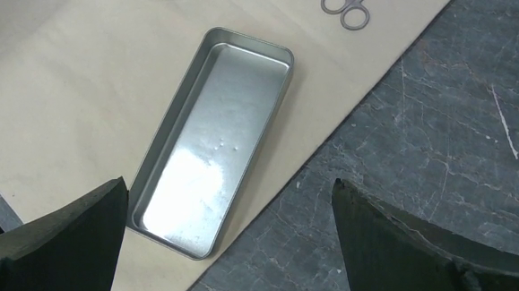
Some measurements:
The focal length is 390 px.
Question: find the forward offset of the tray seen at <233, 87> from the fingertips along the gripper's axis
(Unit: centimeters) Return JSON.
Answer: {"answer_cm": 19.6}

